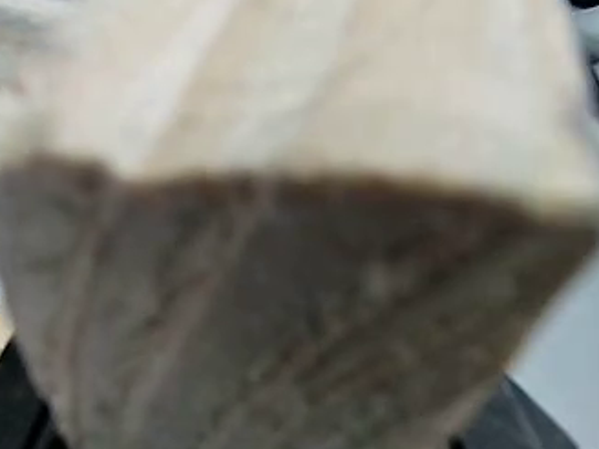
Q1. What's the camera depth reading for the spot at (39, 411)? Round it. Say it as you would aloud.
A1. Six centimetres.

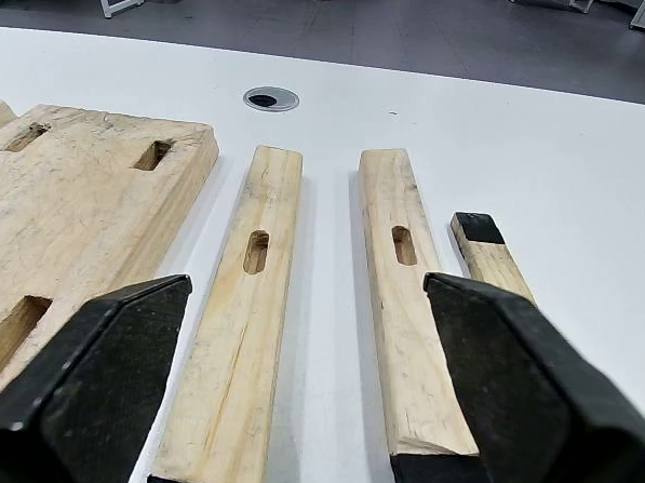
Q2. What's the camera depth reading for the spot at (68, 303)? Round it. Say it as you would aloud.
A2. Thirteen centimetres.

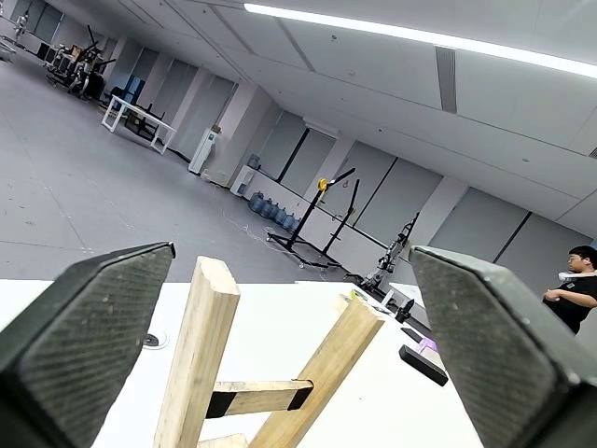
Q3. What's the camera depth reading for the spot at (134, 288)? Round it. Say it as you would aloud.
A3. Eight centimetres.

